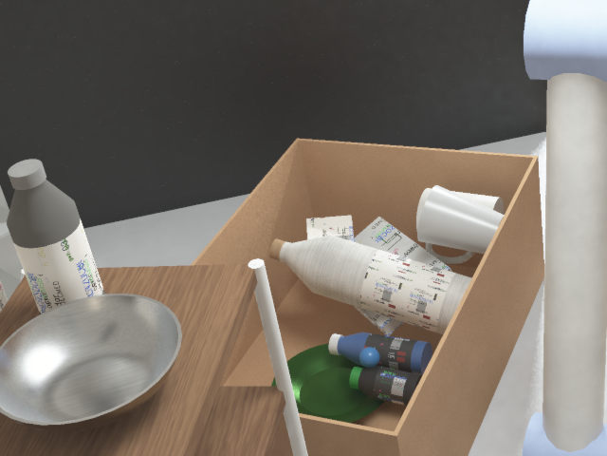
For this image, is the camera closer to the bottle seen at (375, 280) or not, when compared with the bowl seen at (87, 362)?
no
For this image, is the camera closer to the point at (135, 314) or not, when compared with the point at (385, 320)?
yes
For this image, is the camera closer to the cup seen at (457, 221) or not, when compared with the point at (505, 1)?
yes
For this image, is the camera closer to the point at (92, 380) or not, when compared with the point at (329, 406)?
yes
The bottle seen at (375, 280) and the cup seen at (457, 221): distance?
14 cm
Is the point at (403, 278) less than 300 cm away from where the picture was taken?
yes
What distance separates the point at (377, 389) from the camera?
150 cm
